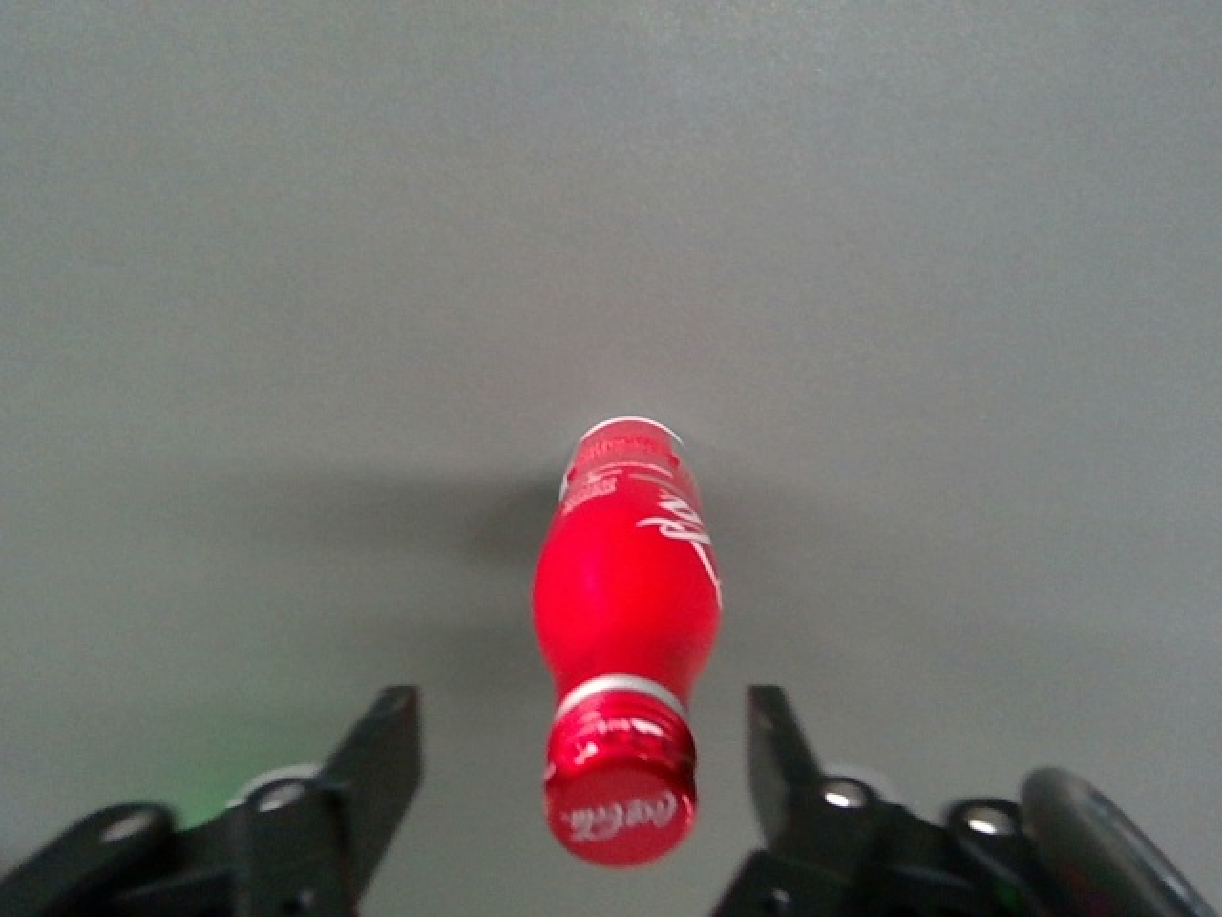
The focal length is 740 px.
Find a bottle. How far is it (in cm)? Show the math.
Pixel: (625, 574)
Endpoints: (539, 641), (713, 641)
Span in pixels = 713 - 539 = 174 px
Physical span ~ 3.9 cm
Depth = focal length * physical span / span in pixels = 740 * 3.9 / 174 = 16.6 cm
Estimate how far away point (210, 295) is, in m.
0.285
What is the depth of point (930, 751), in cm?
34.7
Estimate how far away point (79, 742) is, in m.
0.342
